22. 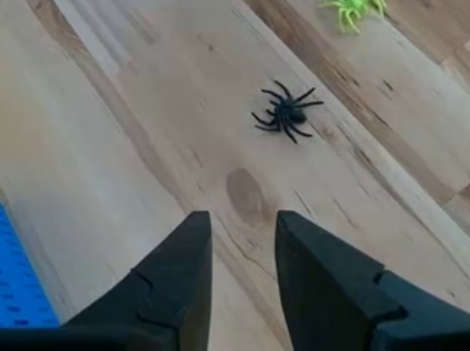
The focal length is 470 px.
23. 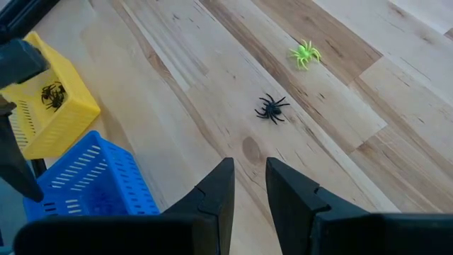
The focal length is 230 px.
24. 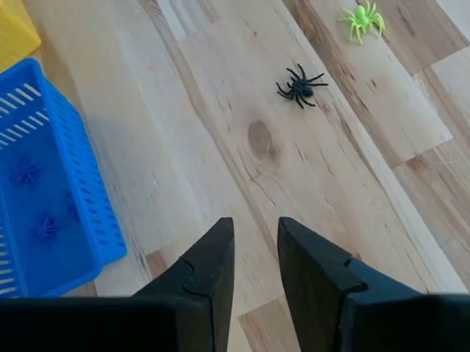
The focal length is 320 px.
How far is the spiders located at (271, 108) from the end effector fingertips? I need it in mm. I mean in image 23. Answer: 135 mm.
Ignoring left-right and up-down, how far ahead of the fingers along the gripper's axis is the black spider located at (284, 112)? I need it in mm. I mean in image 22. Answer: 133 mm.
